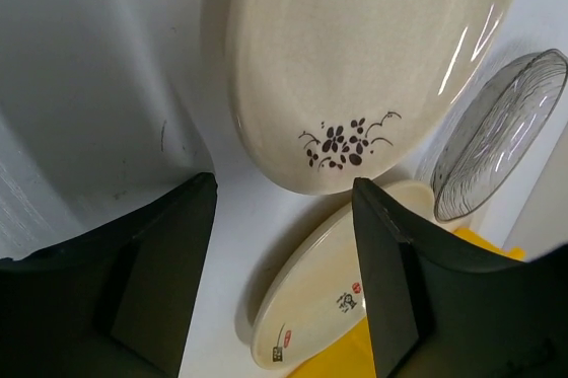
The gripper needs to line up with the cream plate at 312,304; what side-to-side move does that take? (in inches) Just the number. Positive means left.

-0.7

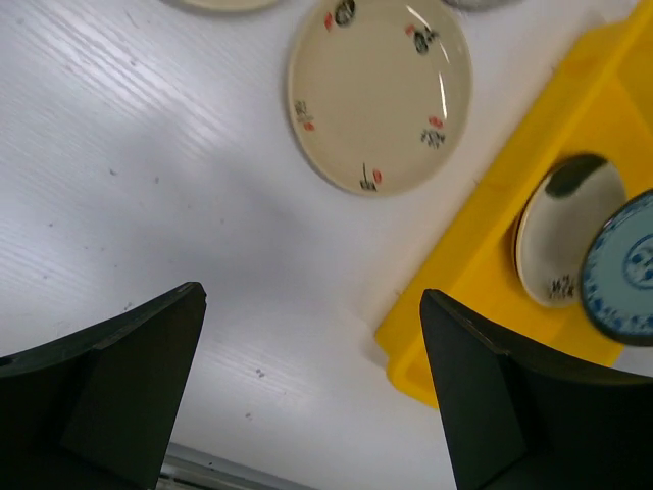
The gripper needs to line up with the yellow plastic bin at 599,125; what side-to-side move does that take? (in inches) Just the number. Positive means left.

-10.8

